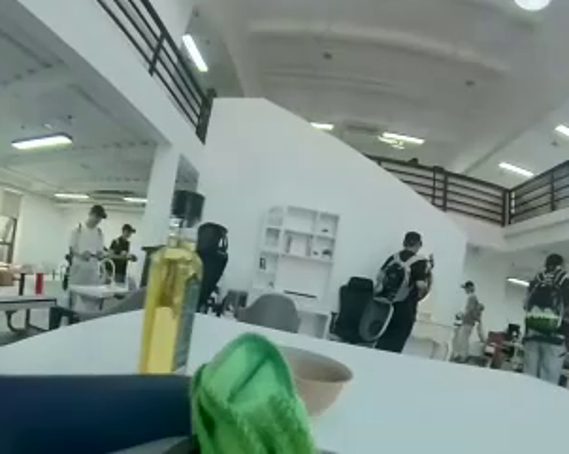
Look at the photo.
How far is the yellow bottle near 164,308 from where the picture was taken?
0.24 metres.

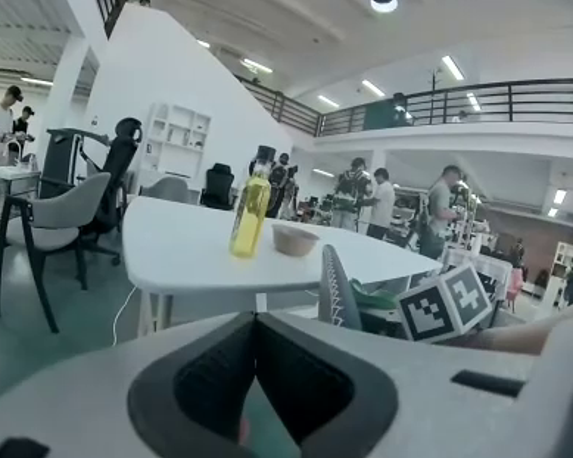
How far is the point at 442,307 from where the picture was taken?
0.21 metres.

